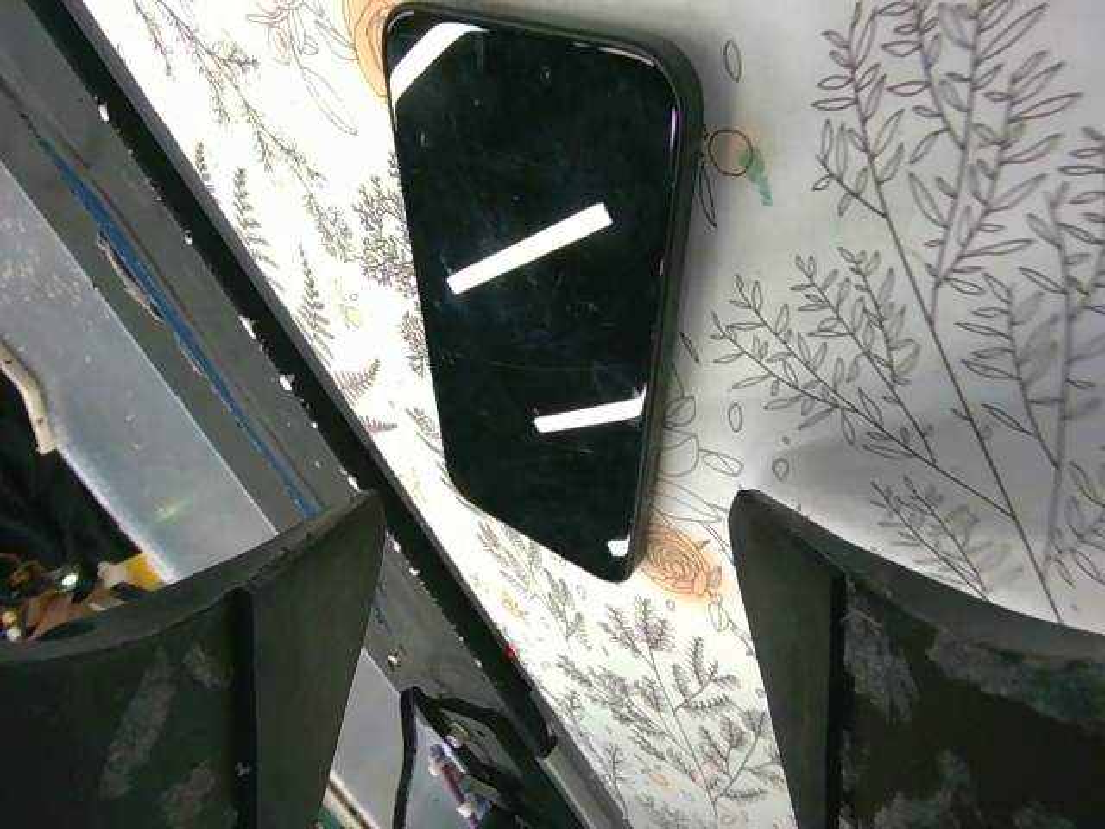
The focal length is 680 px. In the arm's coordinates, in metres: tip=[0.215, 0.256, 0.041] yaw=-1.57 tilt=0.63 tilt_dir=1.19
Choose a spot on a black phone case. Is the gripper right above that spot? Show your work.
Black phone case: pixel (653, 47)
Going straight down, the gripper lands at: (611, 447)
Gap right in the image ≈ 0.007 m
Gap up in the image ≈ 0.089 m
Image right, in the arm's axes = (cos(yaw), sin(yaw)) = (cos(-1.57), sin(-1.57)) = (0.001, -1.000)
Image up, in the arm's axes = (-sin(yaw), cos(yaw)) = (1.000, 0.001)
Move = gap right × image right + gap up × image up = 0.007 × (0.001, -1.000) + 0.089 × (1.000, 0.001) = (0.089, -0.007) m
Target = tip + move = (0.215, 0.256) + (0.089, -0.007) = (0.304, 0.249) m
Length of the move = √(0.089² + (-0.007)²) = 0.089 m
Lined up (within 0.02 m)? 0.089 ≥ 0.02, so no
